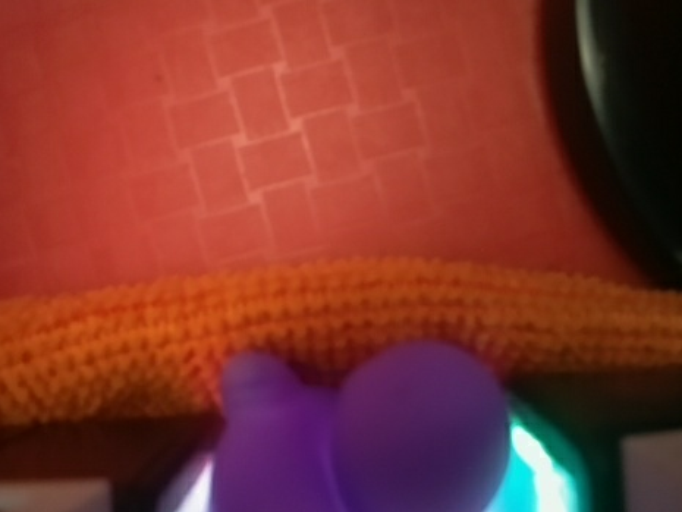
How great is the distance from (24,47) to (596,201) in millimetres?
82

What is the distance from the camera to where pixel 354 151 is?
6.6 cm

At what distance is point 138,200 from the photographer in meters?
0.067

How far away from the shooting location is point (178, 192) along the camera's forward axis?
0.067m

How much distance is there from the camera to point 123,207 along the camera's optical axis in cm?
6.7

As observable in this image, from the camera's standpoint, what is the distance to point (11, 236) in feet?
0.220

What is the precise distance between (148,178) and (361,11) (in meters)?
0.037

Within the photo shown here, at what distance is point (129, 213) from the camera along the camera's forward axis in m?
0.067

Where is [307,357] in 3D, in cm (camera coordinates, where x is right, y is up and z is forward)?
(-0.4, -1.2, 5.9)

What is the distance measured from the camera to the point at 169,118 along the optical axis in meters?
0.066

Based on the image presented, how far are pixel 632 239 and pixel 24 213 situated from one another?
0.083 meters

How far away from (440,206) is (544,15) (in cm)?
3.0

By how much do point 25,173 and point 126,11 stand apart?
0.087 feet

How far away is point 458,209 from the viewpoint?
2.59 inches

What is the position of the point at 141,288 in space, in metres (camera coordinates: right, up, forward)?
(-0.026, -0.004, 0.064)

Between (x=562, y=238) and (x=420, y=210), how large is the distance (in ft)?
0.066

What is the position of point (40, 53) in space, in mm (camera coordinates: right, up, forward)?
(-42, 28, 66)

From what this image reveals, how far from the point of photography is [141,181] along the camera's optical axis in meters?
0.067
